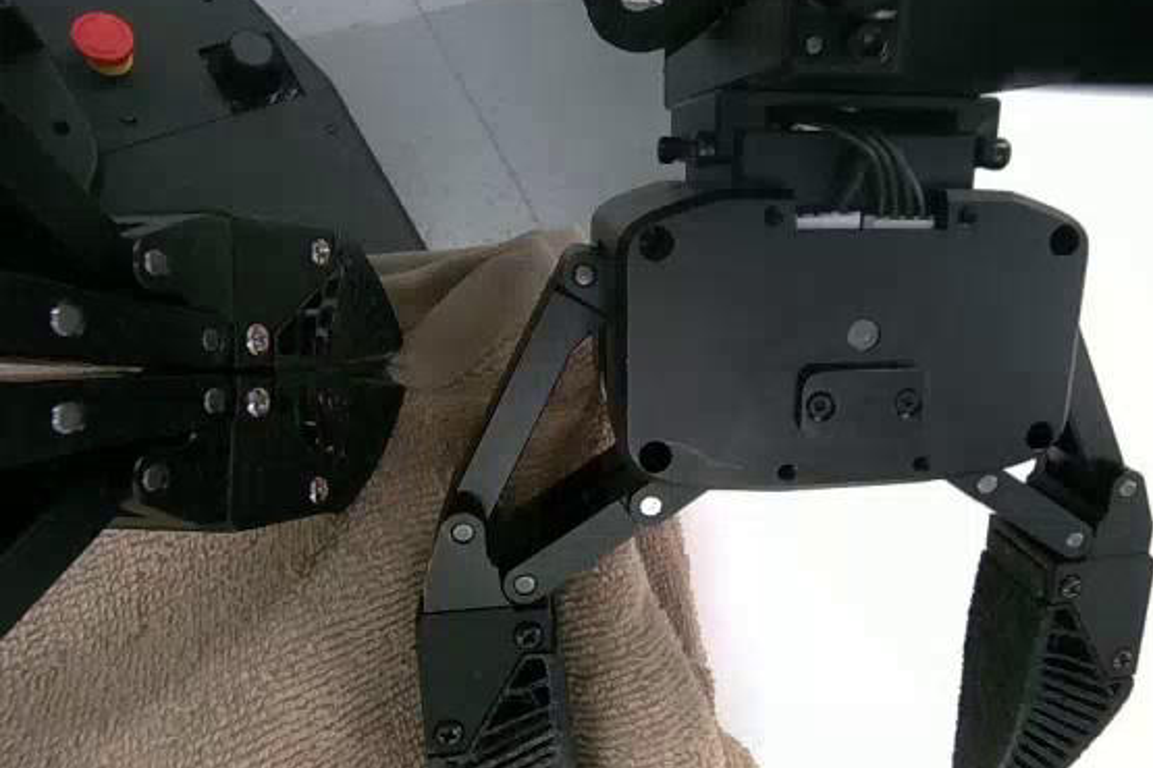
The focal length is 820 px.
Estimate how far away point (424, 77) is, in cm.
114.5
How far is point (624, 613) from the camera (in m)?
0.182
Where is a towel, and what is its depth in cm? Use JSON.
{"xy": [624, 704], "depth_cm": 17.9}
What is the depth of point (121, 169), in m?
0.644
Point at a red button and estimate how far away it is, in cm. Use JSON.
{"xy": [104, 40], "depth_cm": 62.7}
